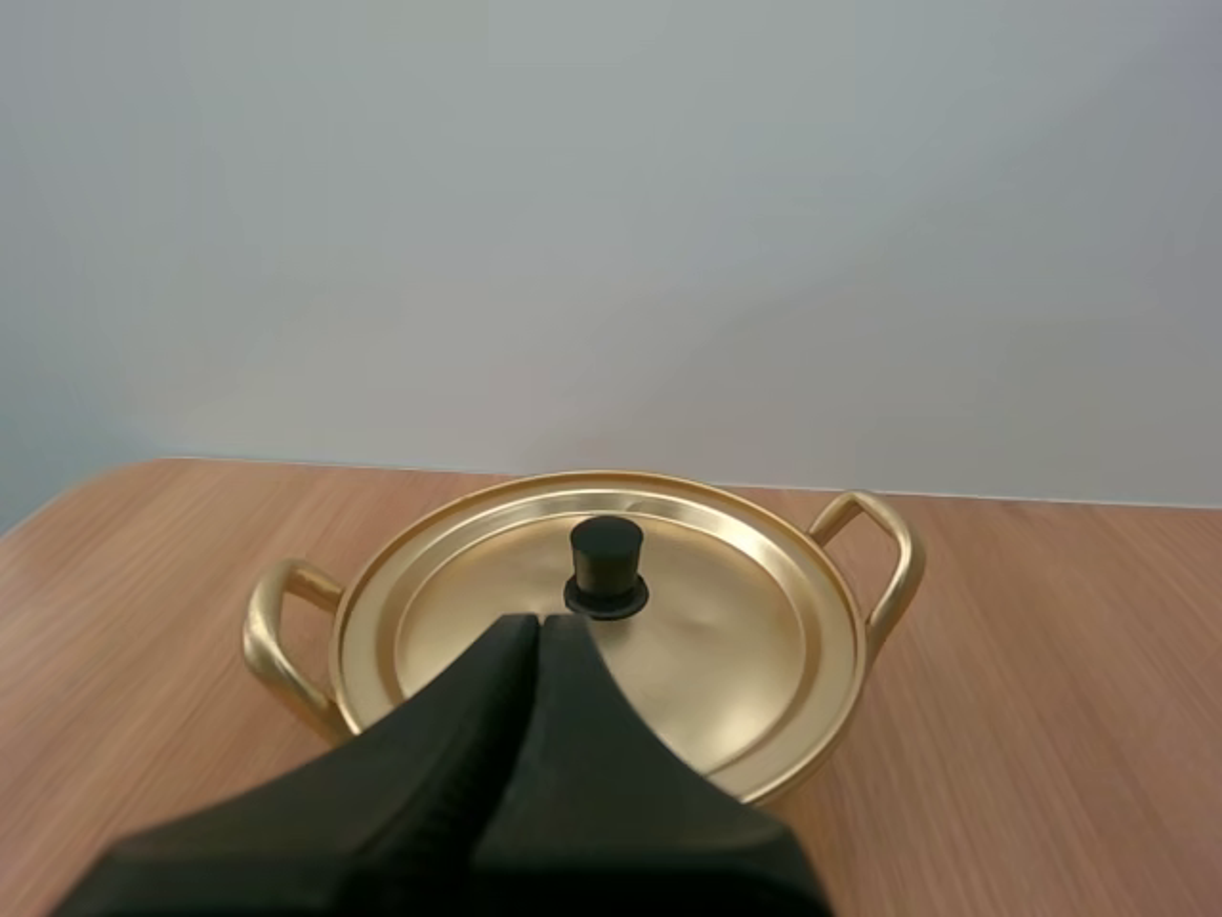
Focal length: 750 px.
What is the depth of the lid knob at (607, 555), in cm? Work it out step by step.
Real size ≈ 3.1 cm
Edges: (607, 516), (607, 619)
Size in pixels = 619 − 516 = 103 px
Distance from the camera = focal length × real size / size in pixels = 750 × 3.1 / 103 = 22.6 cm
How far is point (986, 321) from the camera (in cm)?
38.3
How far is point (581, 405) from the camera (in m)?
0.425
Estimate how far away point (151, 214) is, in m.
0.388
